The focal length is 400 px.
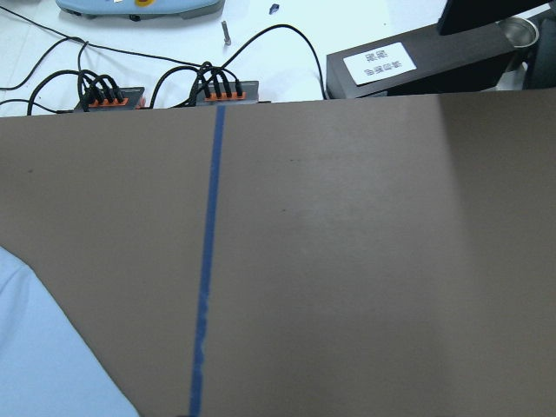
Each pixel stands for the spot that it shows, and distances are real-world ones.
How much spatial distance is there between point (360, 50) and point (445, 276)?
32.0 cm

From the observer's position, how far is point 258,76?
0.618m

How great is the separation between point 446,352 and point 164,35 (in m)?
0.627

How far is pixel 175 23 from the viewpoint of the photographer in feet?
2.242

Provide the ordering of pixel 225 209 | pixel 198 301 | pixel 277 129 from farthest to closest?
1. pixel 277 129
2. pixel 225 209
3. pixel 198 301

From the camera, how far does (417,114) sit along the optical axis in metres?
0.442

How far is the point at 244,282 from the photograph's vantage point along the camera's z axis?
381mm

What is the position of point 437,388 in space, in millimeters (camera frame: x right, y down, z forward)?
(130, 150, 330)

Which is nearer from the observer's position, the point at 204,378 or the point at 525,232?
the point at 204,378

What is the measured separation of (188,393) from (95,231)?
191 mm

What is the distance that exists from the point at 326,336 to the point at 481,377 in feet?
0.429

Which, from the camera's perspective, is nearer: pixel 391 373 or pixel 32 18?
pixel 391 373

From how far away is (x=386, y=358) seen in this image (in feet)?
1.126

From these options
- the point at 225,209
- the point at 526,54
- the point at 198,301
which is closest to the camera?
the point at 198,301

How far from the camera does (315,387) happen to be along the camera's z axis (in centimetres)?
33.8

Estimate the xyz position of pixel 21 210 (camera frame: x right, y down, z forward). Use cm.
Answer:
(-28.1, 0.4, 43.7)

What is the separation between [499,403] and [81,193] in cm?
44.5

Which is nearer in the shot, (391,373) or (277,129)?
(391,373)

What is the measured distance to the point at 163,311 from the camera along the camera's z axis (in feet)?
1.235

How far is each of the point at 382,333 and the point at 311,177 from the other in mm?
167

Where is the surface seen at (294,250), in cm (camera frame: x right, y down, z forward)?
(1.4, 4.2, 39.0)

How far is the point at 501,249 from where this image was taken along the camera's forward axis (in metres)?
0.374

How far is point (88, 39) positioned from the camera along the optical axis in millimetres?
688
